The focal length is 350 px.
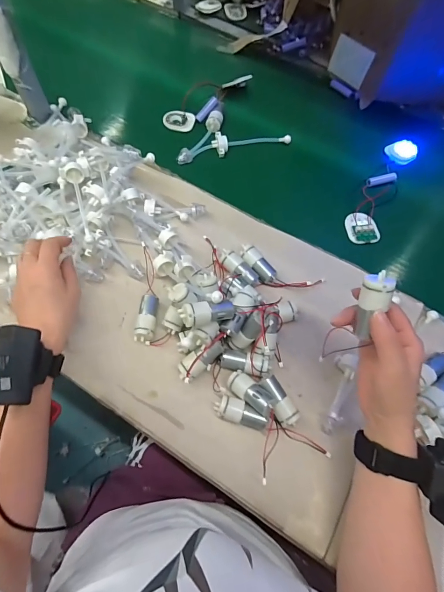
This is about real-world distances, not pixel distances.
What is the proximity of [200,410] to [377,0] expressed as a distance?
0.706m

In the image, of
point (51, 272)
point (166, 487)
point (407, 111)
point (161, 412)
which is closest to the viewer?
point (51, 272)

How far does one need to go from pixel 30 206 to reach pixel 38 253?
0.121m

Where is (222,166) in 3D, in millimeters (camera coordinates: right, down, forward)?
(0, -256, 678)

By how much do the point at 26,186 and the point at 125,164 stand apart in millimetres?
145

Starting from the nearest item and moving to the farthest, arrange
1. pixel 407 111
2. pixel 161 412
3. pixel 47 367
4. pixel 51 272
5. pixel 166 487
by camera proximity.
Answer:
pixel 47 367
pixel 51 272
pixel 161 412
pixel 166 487
pixel 407 111

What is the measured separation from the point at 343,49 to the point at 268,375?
2.069 feet

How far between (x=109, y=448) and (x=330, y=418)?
2.826ft

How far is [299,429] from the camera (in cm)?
42.4

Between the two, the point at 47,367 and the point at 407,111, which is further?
the point at 407,111

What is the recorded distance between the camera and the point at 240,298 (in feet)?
1.451

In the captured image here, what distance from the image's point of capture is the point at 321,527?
0.384 m

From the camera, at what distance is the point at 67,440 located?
41.86 inches

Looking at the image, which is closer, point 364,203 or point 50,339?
point 50,339

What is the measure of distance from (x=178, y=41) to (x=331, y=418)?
2.930 ft

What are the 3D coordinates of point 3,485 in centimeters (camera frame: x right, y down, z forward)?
(-19.7, 16.9, 30.9)

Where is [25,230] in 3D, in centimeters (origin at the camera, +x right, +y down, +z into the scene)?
(-27.3, -9.2, 47.1)

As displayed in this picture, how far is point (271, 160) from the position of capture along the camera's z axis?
2.151ft

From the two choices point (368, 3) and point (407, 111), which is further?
point (407, 111)

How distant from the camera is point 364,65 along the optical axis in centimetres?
64.8

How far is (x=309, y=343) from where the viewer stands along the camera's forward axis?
0.472 meters

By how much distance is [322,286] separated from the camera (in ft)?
1.686

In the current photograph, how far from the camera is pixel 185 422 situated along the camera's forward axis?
0.424 m
